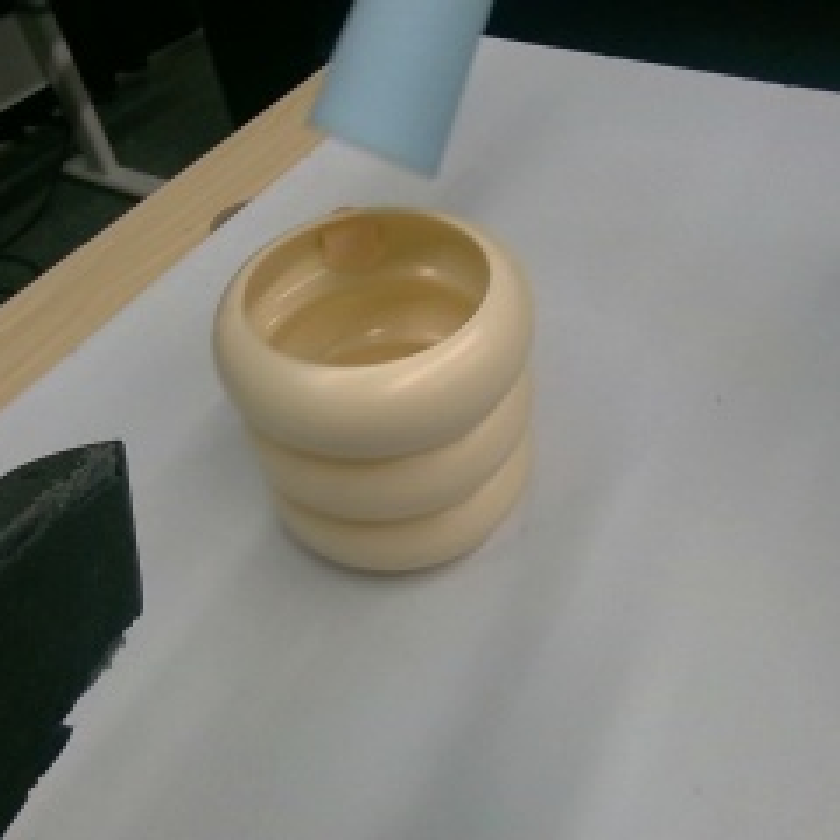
> How wide does the hand have to open to take the cream holder? Measure in centimetres. Answer in a sentence.
I'd put it at 9.8 cm.
